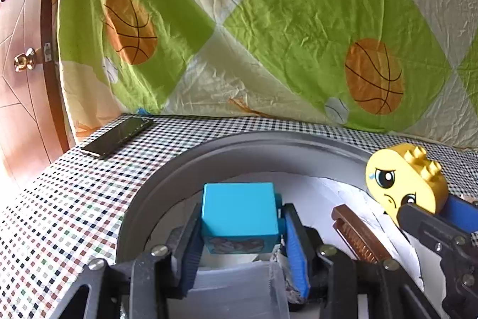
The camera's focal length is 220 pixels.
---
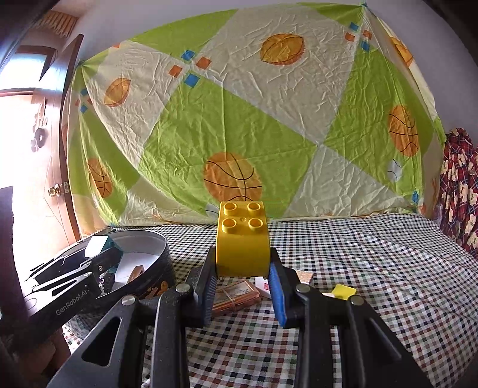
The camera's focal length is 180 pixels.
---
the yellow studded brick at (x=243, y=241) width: 3.1 cm
